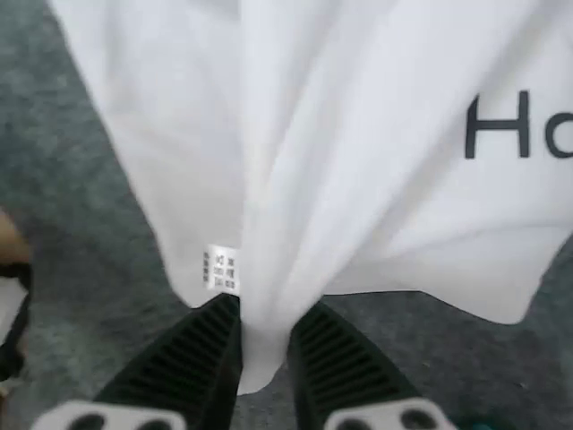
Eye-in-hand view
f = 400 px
> Find the distance between point (237, 19) and point (60, 102).
A: 174mm
B: 80mm
C: 36mm
D: 380mm
B: 80mm
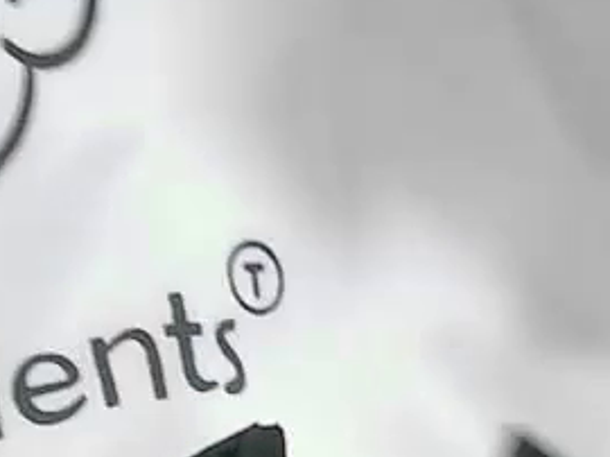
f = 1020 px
> Find the distance between the white shirt seen at (288, 89) and point (71, 150).
A: 80mm
B: 22mm
C: 42mm
C: 42mm
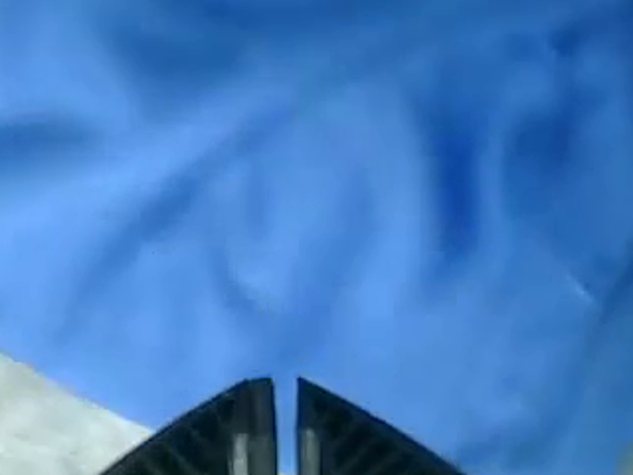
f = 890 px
> Find the distance between point (630, 95) and the blue shirt seen at (291, 133).
A: 33mm
B: 67mm
C: 16mm
D: 8mm
B: 67mm
